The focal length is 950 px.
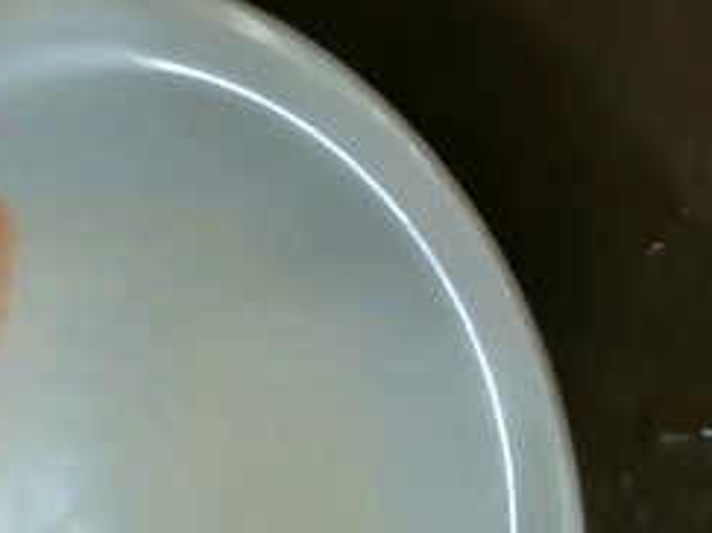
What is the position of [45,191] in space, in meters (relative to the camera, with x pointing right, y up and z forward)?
(-0.060, 0.014, 0.187)

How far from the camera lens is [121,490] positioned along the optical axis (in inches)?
7.21

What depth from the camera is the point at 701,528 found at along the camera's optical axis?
14.7cm

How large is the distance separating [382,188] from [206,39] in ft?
0.127

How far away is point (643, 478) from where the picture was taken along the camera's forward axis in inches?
5.92

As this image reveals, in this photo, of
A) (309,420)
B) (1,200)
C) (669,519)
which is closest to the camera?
(669,519)

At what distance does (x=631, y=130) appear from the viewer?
15.1 cm

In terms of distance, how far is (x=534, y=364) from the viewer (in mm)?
151

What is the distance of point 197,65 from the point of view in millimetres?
167

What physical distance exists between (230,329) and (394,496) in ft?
0.138

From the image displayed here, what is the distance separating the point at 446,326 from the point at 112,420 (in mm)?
70

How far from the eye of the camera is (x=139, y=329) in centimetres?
18.1

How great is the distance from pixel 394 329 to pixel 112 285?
57mm

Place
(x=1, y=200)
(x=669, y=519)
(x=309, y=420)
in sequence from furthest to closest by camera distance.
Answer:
(x=1, y=200)
(x=309, y=420)
(x=669, y=519)

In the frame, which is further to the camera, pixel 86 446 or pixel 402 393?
pixel 86 446

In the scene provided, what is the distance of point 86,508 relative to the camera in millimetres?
186

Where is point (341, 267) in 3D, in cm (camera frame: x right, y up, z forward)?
(-0.2, 0.0, 16.5)

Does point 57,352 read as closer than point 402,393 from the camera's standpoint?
No

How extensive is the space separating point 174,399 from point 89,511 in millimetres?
29

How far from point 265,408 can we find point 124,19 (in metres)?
0.073

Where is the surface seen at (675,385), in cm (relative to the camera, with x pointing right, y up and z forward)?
(5.1, -1.9, 14.9)

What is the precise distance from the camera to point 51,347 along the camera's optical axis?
0.616ft

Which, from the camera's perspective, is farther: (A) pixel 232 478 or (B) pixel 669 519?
(A) pixel 232 478
